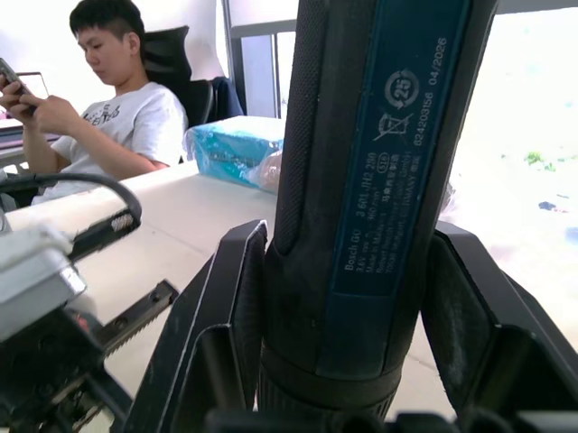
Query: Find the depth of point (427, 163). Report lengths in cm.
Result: 6.3cm
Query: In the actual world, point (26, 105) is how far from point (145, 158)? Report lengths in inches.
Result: 11.4in
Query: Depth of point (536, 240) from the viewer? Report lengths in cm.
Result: 37.6cm
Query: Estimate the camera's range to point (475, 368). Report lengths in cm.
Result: 6.1cm
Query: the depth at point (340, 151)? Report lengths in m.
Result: 0.063m
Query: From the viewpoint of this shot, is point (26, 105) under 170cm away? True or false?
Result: true
